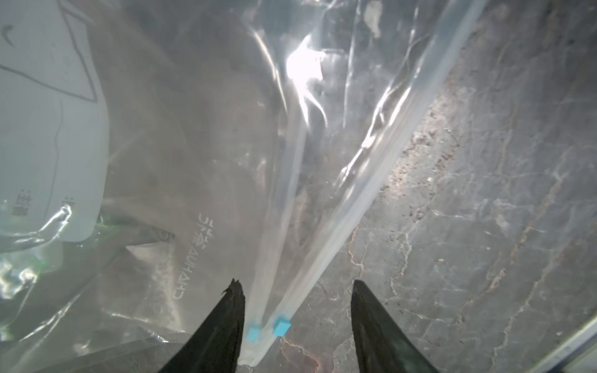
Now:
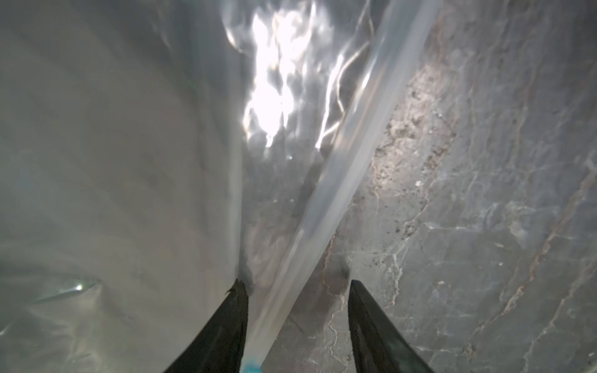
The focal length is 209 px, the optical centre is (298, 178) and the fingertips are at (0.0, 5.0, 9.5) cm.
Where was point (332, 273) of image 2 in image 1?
[357, 245]
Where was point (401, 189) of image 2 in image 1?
[416, 182]
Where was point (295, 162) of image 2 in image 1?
[343, 155]
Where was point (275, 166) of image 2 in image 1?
[325, 158]
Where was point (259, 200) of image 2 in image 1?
[310, 182]
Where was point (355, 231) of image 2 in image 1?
[379, 212]
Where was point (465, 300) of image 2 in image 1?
[459, 276]
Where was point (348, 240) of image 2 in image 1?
[372, 219]
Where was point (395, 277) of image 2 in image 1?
[405, 252]
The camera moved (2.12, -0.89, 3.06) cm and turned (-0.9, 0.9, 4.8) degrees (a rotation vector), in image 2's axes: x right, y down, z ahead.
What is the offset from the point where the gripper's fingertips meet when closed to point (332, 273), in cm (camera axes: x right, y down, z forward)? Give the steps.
Match in image 1: (357, 245)
Lens distortion: small
Corrected for the turn = (357, 245) rotated by (0.9, -0.9, -4.8) degrees = (358, 236)
Shift in y = 236 - 273 = -37 px
Pixels from centre = 236 - 178 = 58 px
Depth = (focal length * move down - pixels from centre * move ahead) / shift = (209 * (-0.89) - 58 * 3.06) / (-37) = (-186.01 - 177.48) / (-37) = -363.49 / (-37) = 9.8 cm
Right of the camera ~ 1.6 cm
Down from the camera ~ 4.2 cm
Offset = (right, down, depth) - fingertips = (1.6, 4.2, 9.8) - (0.0, 5.0, 9.5) = (1.6, -0.8, 0.3) cm
Between the fingers? maybe
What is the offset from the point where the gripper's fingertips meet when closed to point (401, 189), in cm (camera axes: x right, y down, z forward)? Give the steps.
Match in image 1: (416, 182)
Lens distortion: small
Corrected for the turn = (416, 182) rotated by (0.9, -0.9, -4.8) degrees = (412, 169)
Shift in y = 169 - 189 = -20 px
Pixels from centre = 169 - 178 = -9 px
Depth = (focal length * move down - pixels from centre * move ahead) / shift = (209 * (-0.89) - (-9) * 3.06) / (-20) = (-186.01 - (-27.54)) / (-20) = -158.47 / (-20) = 7.9 cm
Right of the camera = (x - centre x) * depth / focal length = (401 - 298) * 7.9 / 209 = 3.9 cm
Down from the camera = (y - centre y) * depth / focal length = (189 - 178) * 7.9 / 209 = 0.4 cm
Offset = (right, down, depth) - fingertips = (3.9, 0.4, 7.9) - (0.0, 5.0, 9.5) = (3.9, -4.6, -1.6) cm
Between the fingers? no
